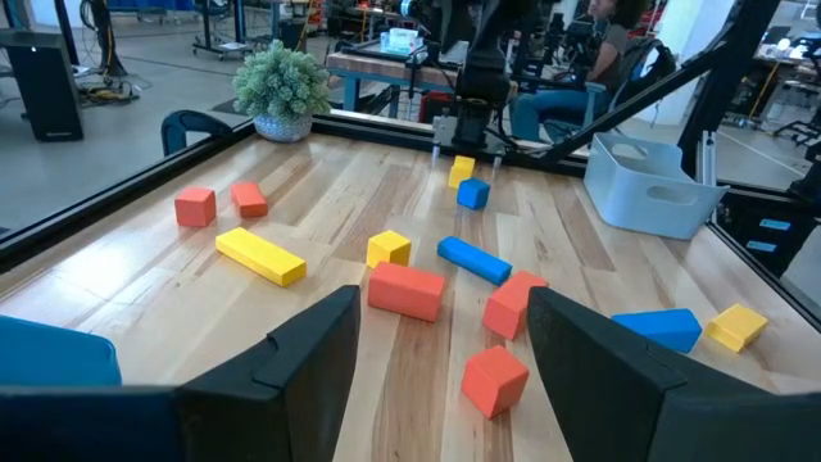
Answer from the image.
- Which horizontal direction in the frame leads the small yellow block at (734, 329) to the blue block at (454, 250)?
(1) left
(2) right
- (1) left
- If the small yellow block at (734, 329) stays put, which way does the red-orange block at (494, 379) go to reach it, right or left?
(1) left
(2) right
- (2) right
- Is the red-orange block at (494, 379) wider than 3 centimetres in width?
(1) Yes
(2) No
- (1) Yes
- Which way, up or down in the image, would the red-orange block at (494, 379) have to slide to end up at the blue block at (454, 250)?
(1) down
(2) up
- (2) up
